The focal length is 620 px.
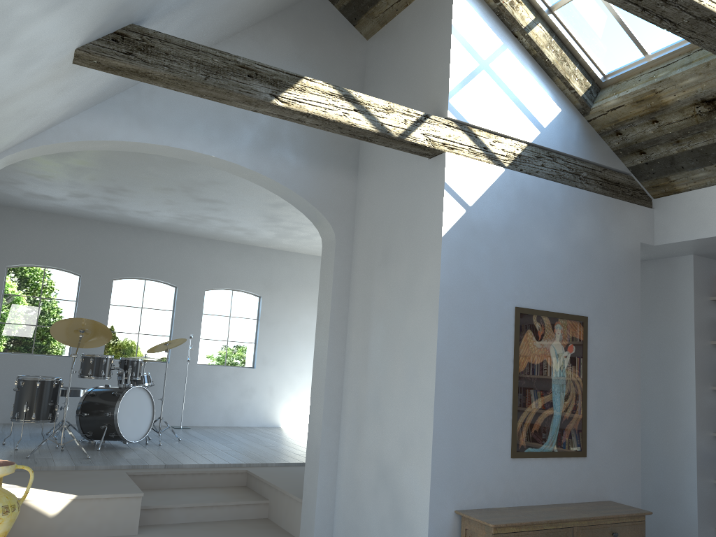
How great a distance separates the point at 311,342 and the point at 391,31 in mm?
6432

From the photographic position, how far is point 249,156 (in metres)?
4.93

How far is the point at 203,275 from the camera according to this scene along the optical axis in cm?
986

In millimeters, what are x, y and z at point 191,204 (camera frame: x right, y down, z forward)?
(-2094, -803, 7785)

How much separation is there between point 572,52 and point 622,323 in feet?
7.15

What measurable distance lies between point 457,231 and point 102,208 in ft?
19.2

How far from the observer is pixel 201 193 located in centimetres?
721

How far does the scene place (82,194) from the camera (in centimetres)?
766

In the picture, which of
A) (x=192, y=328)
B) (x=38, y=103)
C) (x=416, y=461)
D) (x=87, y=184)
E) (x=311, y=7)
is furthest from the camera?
(x=192, y=328)

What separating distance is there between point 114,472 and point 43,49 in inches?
161

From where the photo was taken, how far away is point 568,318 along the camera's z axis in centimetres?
467

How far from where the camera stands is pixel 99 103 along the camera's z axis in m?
4.42

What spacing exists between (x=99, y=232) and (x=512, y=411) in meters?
7.06

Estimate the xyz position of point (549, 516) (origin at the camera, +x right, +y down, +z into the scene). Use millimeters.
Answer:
(1243, 1605, 4016)

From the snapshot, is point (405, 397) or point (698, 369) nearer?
point (405, 397)

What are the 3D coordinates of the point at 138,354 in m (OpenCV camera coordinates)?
(-3.31, 1.29, 9.36)

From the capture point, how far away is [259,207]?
769 cm

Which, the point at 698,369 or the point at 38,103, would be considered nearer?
the point at 38,103

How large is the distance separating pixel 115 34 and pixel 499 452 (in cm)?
349

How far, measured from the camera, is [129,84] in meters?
4.42

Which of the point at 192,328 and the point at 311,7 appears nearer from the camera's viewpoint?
the point at 311,7

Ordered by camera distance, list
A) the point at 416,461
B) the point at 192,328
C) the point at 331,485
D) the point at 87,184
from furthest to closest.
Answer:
the point at 192,328 → the point at 87,184 → the point at 331,485 → the point at 416,461

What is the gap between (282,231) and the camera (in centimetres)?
905
